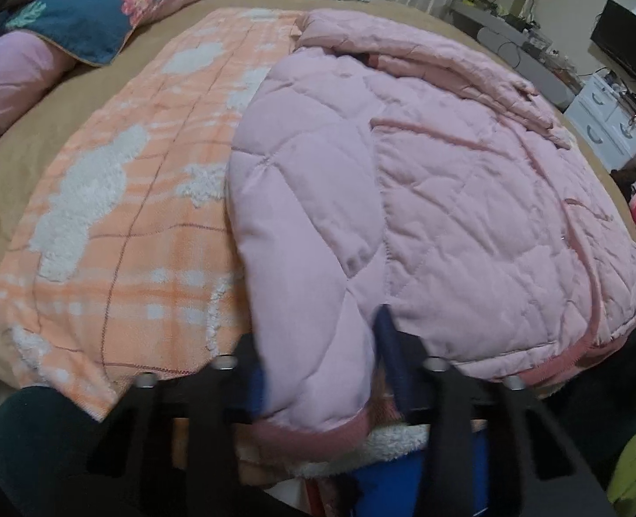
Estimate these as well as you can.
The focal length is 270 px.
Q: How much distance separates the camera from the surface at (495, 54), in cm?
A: Roughly 130.0 cm.
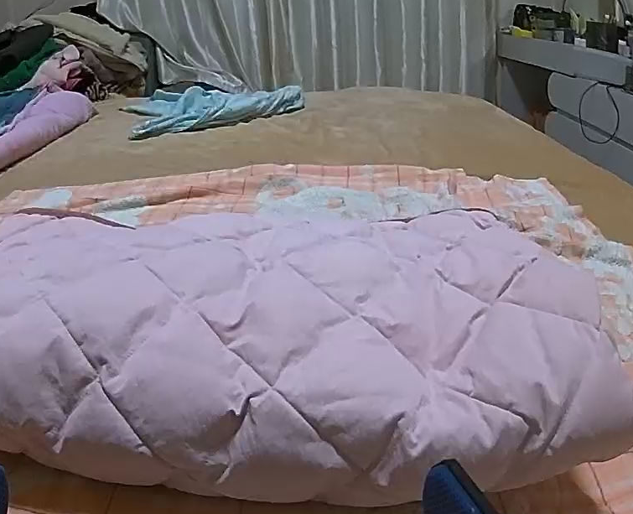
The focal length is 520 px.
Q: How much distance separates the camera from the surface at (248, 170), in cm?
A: Roughly 85.4 cm.
